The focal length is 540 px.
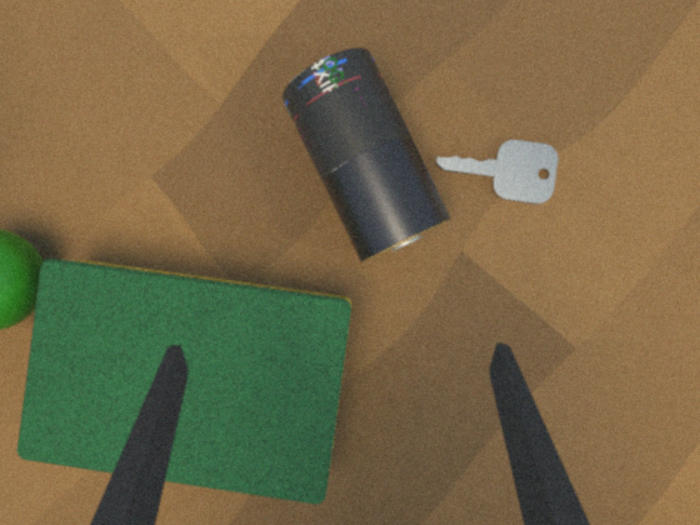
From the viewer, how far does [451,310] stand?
0.20 meters

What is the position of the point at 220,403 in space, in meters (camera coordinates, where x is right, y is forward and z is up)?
(-0.041, 0.170, -0.045)

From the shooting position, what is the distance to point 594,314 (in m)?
0.20

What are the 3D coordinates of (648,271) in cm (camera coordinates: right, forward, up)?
(10.6, 19.7, -0.3)

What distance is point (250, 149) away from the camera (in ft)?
0.66

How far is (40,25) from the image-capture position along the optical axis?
0.20 meters

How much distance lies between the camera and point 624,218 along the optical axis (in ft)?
0.65

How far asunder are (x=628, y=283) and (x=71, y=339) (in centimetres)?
19.1

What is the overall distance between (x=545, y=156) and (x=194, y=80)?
13.0cm

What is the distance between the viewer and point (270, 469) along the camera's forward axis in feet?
0.55

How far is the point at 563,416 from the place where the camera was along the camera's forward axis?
0.20 metres

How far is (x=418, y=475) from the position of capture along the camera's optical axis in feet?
0.64

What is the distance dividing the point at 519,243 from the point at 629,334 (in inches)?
2.00

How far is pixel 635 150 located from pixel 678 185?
0.064 feet
